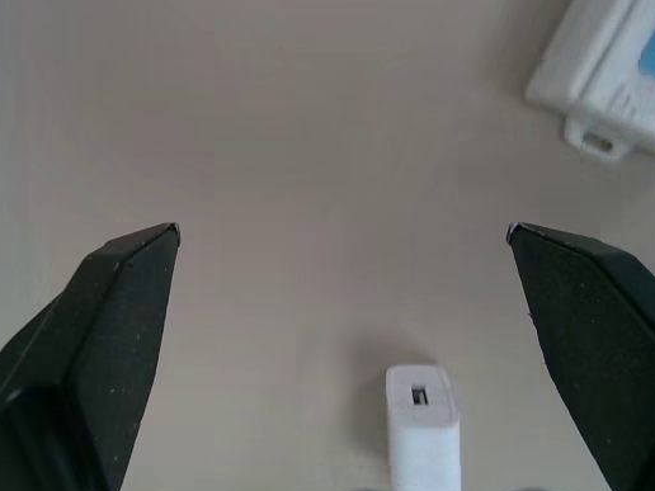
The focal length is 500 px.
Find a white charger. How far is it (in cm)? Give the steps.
Position in the image: (423, 437)
Edge pixels: (387, 435), (459, 433)
Apparent size = sqrt((459 - 387)**2 + (435 - 433)**2) = 72 px
Physical size ~ 2.3 cm
Distance from the camera = focal length * physical size / apparent size = 500 * 2.3 / 72 = 16.0 cm
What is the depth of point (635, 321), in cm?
6.5
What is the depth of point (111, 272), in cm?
7.3
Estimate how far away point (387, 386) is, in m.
0.17
